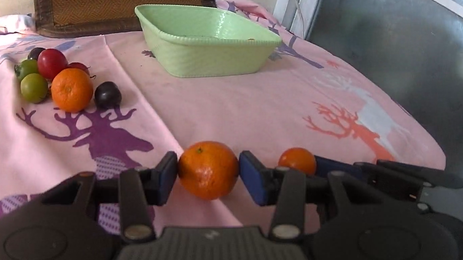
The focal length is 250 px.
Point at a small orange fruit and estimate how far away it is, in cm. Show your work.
Location: (208, 167)
Edge pixels: (178, 170), (238, 170)
Apparent size = 238 − 178 = 60 px
Real size ≈ 3.5 cm
Depth = focal length × real size ÷ apparent size = 250 × 3.5 ÷ 60 = 14.6 cm
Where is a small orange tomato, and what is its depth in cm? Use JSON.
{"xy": [298, 158], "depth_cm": 17.6}
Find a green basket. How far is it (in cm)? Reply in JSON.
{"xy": [195, 41], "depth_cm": 25.0}
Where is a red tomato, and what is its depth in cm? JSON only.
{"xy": [51, 61], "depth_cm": 19.4}
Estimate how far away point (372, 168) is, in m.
0.155
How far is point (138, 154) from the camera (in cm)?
17.8
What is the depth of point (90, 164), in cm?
15.5
